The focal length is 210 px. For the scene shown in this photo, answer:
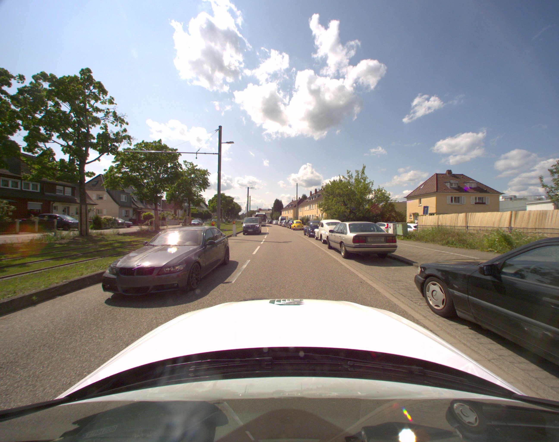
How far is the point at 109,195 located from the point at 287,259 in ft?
143

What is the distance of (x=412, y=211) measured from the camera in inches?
1622

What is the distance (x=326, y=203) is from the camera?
36.7m

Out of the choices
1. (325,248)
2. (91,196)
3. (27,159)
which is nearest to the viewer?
(325,248)

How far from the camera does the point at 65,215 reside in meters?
23.9

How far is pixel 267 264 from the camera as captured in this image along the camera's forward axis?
24.1ft

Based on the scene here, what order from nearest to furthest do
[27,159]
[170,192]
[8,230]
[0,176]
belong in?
1. [27,159]
2. [8,230]
3. [0,176]
4. [170,192]

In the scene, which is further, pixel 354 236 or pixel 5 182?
pixel 5 182

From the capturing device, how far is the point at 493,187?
119 feet

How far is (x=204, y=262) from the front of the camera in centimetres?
526

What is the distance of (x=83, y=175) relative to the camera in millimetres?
15732

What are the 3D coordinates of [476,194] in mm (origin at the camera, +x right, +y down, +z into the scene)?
(32681, -4210, 35320)

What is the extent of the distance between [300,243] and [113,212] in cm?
3971

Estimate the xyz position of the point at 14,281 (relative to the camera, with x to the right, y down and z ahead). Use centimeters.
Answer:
(-681, 153, 531)

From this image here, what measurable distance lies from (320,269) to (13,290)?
7163 millimetres

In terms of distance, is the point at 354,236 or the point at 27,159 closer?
the point at 354,236

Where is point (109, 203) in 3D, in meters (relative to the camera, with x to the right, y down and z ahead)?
(-31.27, -2.83, 37.61)

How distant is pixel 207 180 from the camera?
34900mm

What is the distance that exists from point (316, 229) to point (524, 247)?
13594 mm

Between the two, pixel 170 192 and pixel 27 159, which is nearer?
pixel 27 159

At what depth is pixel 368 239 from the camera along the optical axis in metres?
7.24

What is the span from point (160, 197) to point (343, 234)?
81.5 feet

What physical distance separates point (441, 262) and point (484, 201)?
4544 centimetres
